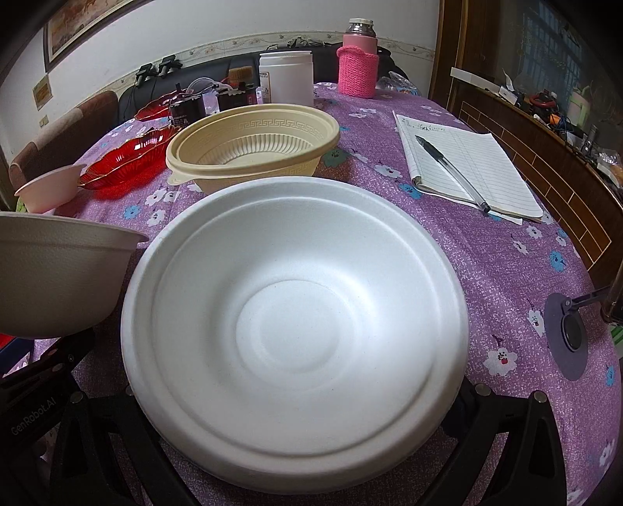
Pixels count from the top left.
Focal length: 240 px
(1) Which one is more distant from the lens: the spot at 433,333 or the wide white plate at 296,331?
Solution: The wide white plate at 296,331
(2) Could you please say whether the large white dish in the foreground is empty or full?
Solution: It is empty
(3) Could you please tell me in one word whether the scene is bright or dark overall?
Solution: Bright
(4) What is the depth value of the table at 506,272? Measure in m.
Solution: ~0.138 metres
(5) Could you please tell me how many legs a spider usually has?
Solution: A spider usually has eight legs.
(6) Tell me the distance from the camera to the spot at 298,369. Measure in m.
Solution: ~0.103 metres
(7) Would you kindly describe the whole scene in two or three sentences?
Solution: A table with a purple floral cover holds bowls, a red tray, a notepad with a pen, and a bottle in a pink sleeve. A large white bowl or deep plate fills the foreground, with black gripper parts around it. Behind the table are a pale wall with a framed picture and some dark wooden furniture.
